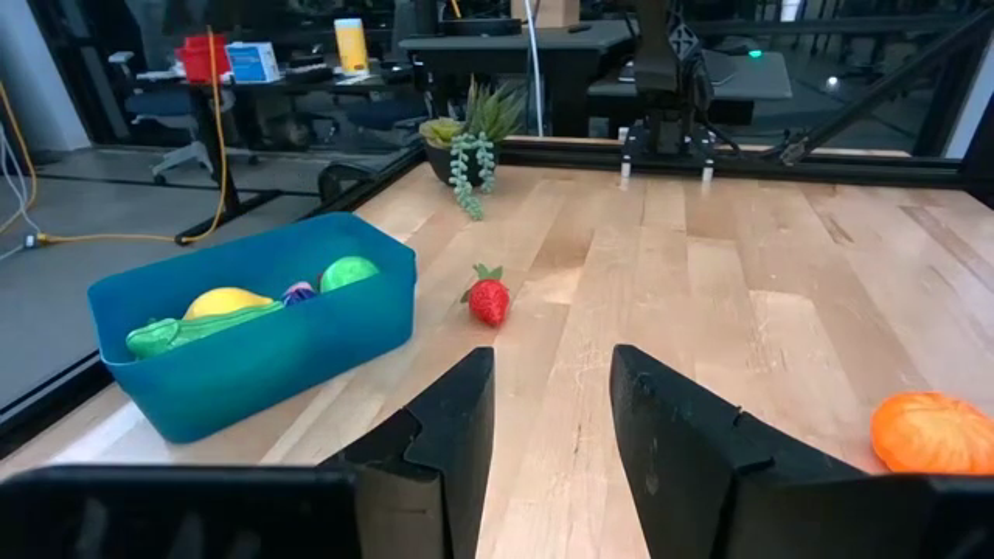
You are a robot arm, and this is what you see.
[request] Estimate how much forward motion is left before the fingertips draw even with the red strawberry at (488, 297).
[reply] 25.6cm
[request] Moving forward 6cm along where it's aimed, does the hand stay short of the blue tupperware at (222, 378)?
[reply] Yes
[request] For the next grasp on the red strawberry at (488, 297), shift left or shift right?
[reply] Left
[request] Where is the blue tupperware at (222, 378) left-right relative to the gripper fingers, and how far?
[reply] Left by 17.0cm
[request] To point directly at the blue tupperware at (222, 378), which way does the arm need to shift in the wrist camera view, upward or downward?
[reply] Down
